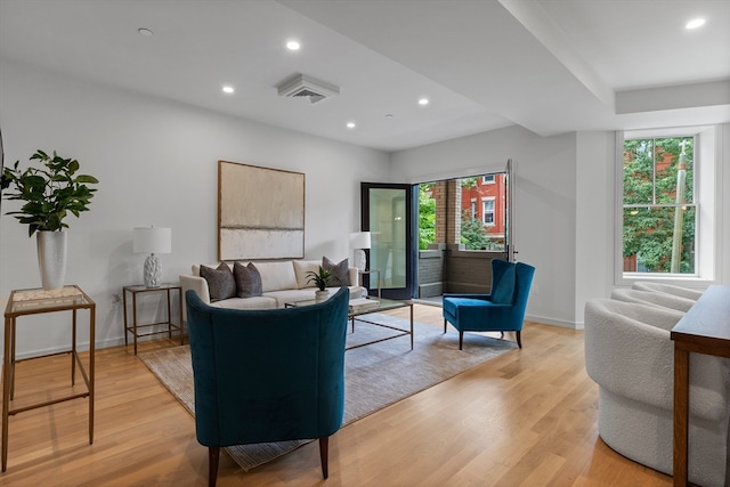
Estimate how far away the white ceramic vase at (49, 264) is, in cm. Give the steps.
Edge pixels: (50, 231), (50, 290)
Real size ≈ 35.0 cm
Size in pixels = 290 - 231 = 59 px
Focal length ≈ 360 px
Distance = focal length · real size / size in pixels = 360 · 35.0 / 59 = 213.6 cm
